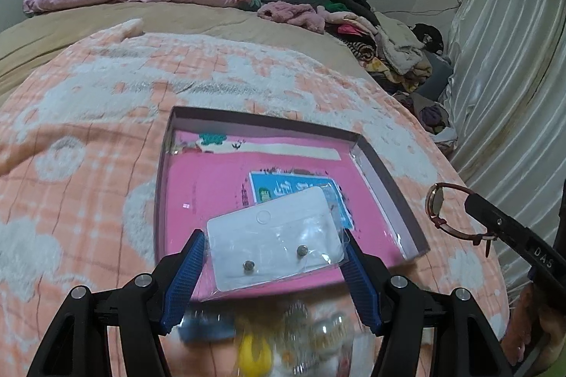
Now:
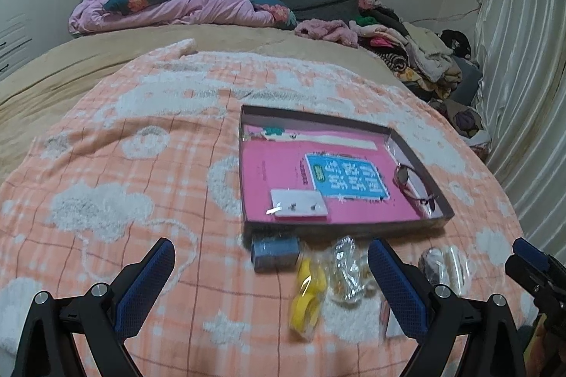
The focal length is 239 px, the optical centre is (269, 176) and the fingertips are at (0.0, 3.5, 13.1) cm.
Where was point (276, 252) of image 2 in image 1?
[207, 331]
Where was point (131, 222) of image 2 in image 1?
[39, 278]
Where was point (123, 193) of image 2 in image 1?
[32, 233]
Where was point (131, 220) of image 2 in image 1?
[39, 275]
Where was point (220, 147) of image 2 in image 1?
[142, 166]
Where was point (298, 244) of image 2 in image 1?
[233, 321]
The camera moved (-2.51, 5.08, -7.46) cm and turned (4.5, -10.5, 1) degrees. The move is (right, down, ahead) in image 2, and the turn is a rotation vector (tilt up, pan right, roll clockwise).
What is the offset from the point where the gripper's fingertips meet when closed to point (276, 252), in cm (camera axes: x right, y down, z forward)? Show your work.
Match in image 1: (207, 331)
Lens distortion: too large to triangulate
Depth by eye ≈ 20.4 cm
Right of the camera ≈ 0.6 cm
Down from the camera ≈ 6.7 cm
Offset = (right, down, depth) - fingertips = (0.6, 6.7, 20.4) - (0.0, 3.5, 13.1) = (0.6, 3.2, 7.3) cm
Is that point where the fingertips would close? no
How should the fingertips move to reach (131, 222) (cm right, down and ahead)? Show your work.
Match in image 1: (39, 278)
Lens distortion: too large to triangulate
Depth by eye ≈ 21.5 cm
Right of the camera ≈ -14.5 cm
Down from the camera ≈ 4.9 cm
Offset = (right, down, depth) - fingertips = (-14.5, 4.9, 21.5) - (0.0, 3.5, 13.1) = (-14.5, 1.4, 8.4) cm
Is that point where the fingertips would close? no
